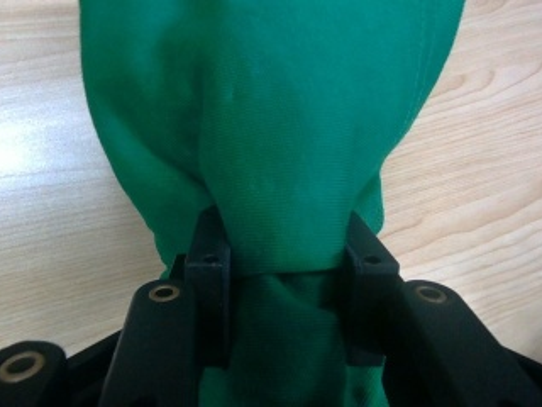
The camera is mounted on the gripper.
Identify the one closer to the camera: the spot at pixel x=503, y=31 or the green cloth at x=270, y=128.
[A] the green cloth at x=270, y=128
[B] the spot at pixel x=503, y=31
[A] the green cloth at x=270, y=128
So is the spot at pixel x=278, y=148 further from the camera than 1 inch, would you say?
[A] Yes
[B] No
[A] Yes
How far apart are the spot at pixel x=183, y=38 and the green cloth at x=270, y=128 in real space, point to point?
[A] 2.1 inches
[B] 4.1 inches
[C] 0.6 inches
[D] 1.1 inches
[D] 1.1 inches
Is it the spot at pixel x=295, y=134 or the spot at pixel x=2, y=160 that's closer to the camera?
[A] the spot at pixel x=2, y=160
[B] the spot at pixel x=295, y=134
[B] the spot at pixel x=295, y=134
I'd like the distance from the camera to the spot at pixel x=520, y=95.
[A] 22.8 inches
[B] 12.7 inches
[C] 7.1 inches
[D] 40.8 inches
[B] 12.7 inches
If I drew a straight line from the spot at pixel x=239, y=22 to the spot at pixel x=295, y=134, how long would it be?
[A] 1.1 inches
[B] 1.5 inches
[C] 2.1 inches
[A] 1.1 inches
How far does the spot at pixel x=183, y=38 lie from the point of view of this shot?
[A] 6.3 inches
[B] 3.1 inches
[B] 3.1 inches
